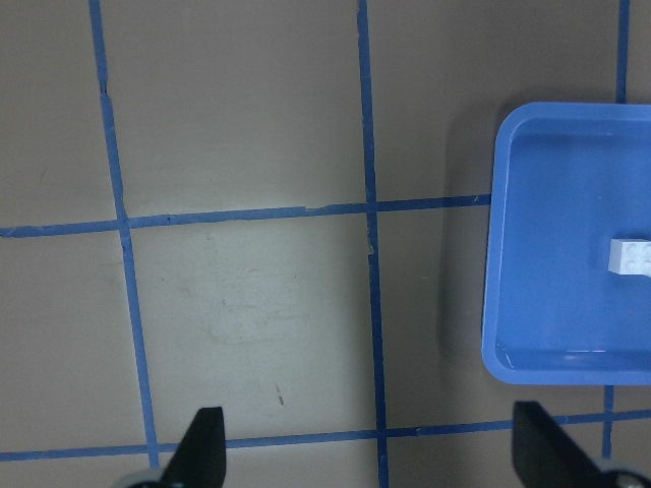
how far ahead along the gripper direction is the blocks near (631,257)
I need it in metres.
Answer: 0.301 m
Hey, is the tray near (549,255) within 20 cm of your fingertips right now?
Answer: no
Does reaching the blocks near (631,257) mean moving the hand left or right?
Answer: right
